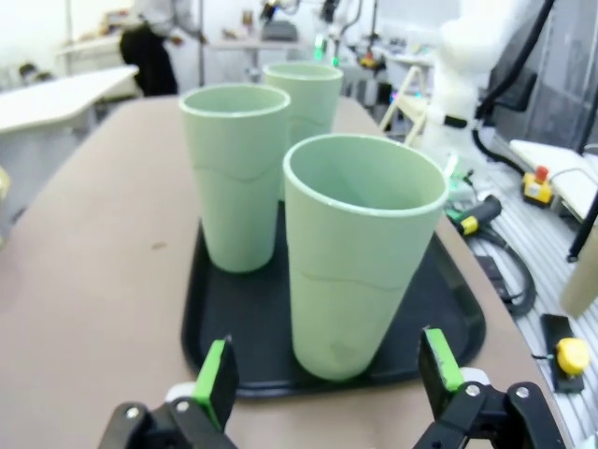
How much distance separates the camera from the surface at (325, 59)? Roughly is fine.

roughly 206cm

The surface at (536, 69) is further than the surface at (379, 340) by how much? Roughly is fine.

roughly 208cm

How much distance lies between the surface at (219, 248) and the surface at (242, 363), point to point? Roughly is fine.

roughly 11cm

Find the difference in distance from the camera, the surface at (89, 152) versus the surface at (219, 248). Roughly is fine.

roughly 23cm

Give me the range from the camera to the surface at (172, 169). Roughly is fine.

roughly 48cm

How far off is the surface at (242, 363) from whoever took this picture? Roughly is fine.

roughly 25cm

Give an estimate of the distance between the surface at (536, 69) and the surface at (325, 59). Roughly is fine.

roughly 202cm

